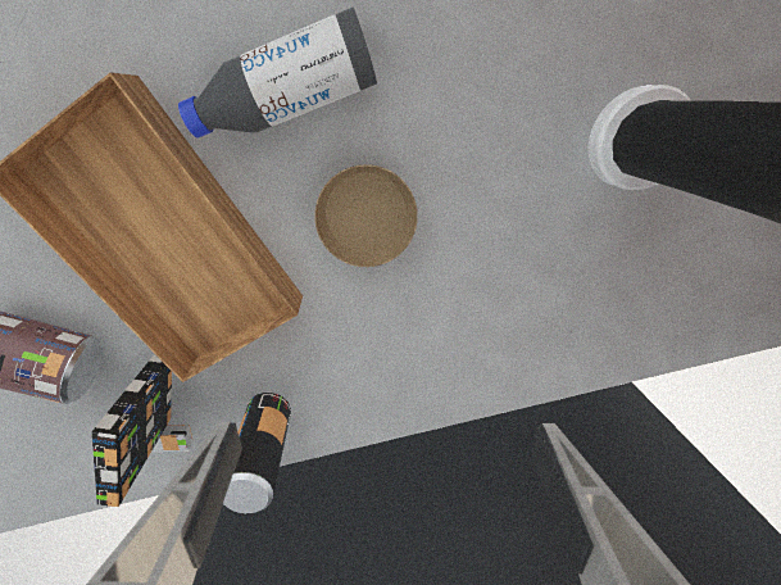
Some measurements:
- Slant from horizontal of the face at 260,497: 2°
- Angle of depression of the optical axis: 66°
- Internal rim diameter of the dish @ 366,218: 9.6cm
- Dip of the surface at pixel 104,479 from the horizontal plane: 0°
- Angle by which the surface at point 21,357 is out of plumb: 53°
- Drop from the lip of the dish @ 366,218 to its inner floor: 1.9cm
